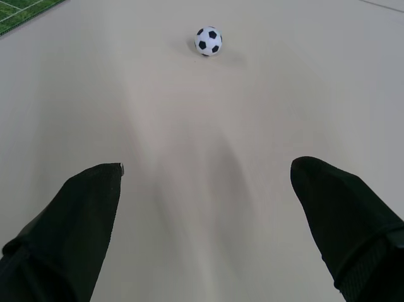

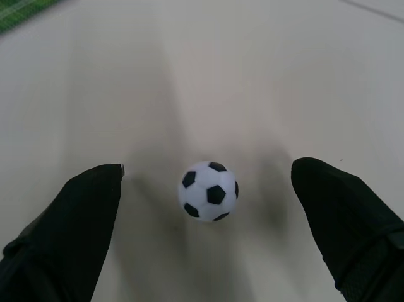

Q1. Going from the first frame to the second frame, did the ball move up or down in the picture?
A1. Down.

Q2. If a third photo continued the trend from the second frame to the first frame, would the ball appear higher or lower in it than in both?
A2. Higher.

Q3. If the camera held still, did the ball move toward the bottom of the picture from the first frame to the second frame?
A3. Yes.

